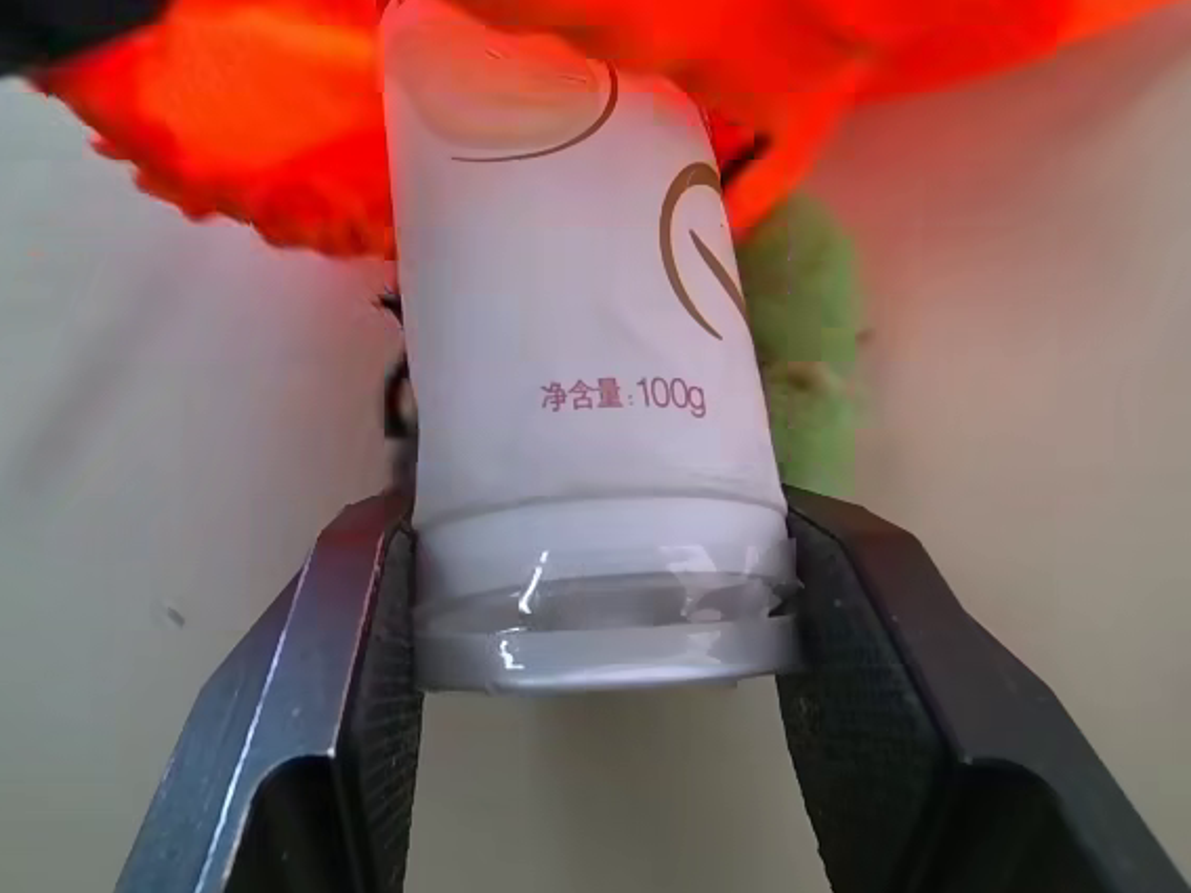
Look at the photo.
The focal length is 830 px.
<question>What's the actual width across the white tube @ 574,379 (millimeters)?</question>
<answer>About 38mm across.</answer>
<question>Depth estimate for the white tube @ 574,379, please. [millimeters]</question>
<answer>Maybe 81mm.</answer>
